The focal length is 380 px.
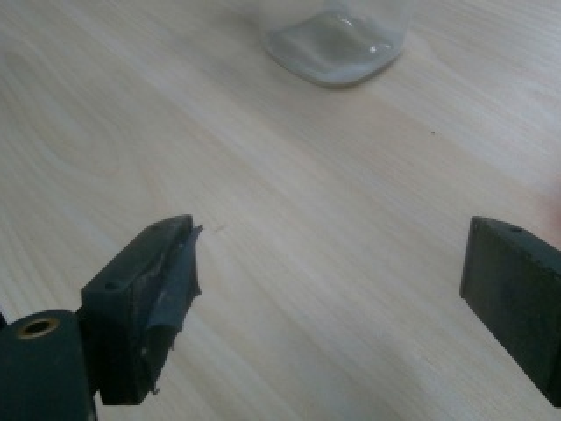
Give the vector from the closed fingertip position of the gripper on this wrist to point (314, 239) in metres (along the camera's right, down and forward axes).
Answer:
(0.001, 0.005, 0.043)

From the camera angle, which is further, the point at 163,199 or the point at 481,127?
the point at 481,127

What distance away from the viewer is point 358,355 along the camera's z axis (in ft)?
0.42

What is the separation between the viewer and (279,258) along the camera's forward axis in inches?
5.91

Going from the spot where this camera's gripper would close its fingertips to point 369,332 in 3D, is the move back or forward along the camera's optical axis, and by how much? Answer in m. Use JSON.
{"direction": "forward", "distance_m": 0.021}

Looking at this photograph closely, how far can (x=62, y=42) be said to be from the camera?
233mm

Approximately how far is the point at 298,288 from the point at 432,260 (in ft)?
0.18

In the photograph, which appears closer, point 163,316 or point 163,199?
point 163,316

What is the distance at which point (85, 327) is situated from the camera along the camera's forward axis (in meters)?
0.07

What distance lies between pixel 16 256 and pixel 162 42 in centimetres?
14.7

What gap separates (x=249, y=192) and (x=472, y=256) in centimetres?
10.0

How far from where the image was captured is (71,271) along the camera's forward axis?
14.9 cm

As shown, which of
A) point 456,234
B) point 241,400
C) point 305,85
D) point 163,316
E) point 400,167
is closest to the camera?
point 163,316

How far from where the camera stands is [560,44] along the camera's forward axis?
0.23 meters

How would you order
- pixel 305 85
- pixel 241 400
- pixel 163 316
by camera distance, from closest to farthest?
pixel 163 316 < pixel 241 400 < pixel 305 85

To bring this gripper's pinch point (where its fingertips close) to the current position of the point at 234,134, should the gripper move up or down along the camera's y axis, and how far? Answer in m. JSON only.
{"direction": "up", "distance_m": 0.044}

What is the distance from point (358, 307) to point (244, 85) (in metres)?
0.13

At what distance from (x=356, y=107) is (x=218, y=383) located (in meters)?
0.14

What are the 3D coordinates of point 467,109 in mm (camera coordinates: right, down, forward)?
(98, -53, 196)

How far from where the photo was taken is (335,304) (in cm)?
13.9

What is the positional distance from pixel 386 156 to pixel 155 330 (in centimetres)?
13.8

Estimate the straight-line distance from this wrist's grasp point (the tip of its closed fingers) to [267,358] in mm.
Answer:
50

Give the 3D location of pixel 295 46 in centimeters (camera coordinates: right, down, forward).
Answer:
(0.9, -9.8, 22.8)

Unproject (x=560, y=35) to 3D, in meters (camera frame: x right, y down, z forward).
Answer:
(0.177, -0.111, 0.234)

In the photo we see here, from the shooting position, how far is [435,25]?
0.789 feet

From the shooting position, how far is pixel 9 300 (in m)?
0.14

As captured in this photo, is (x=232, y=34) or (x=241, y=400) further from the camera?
(x=232, y=34)
